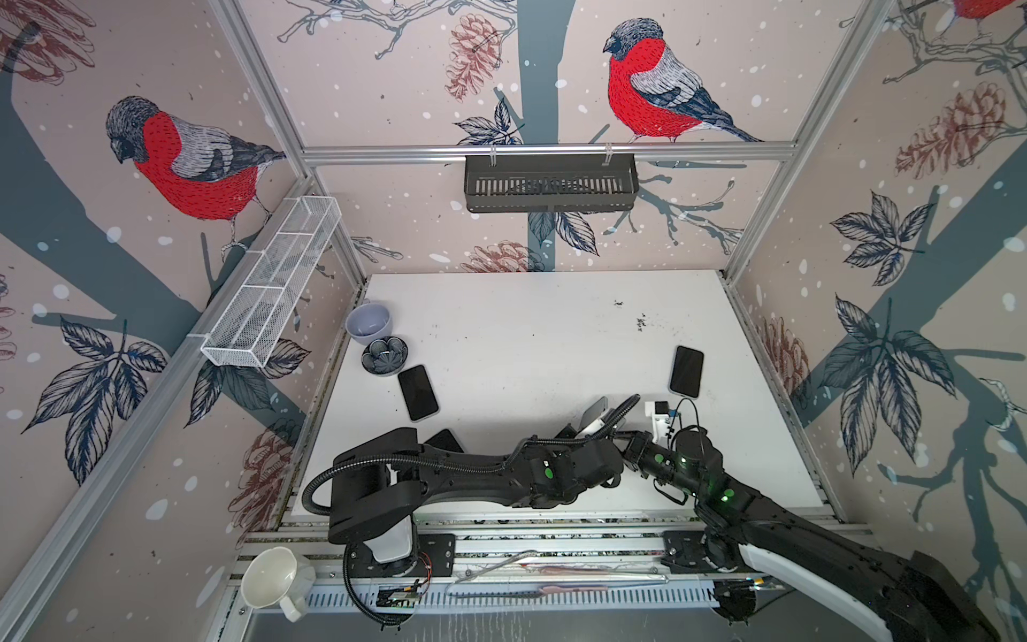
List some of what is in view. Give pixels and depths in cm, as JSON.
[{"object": "black phone", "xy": [421, 402], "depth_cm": 95.8}, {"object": "black phone right side", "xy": [692, 359], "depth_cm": 105.2}]
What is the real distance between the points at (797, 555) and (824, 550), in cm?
4.0
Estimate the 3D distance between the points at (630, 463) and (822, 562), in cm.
29.2
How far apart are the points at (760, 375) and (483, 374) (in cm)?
72.5
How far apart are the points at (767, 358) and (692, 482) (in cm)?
60.5
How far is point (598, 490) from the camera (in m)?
0.83
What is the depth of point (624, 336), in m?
1.10
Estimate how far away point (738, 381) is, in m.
1.00
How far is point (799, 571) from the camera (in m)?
0.55
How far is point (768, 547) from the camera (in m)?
0.58
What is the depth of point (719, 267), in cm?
128.1
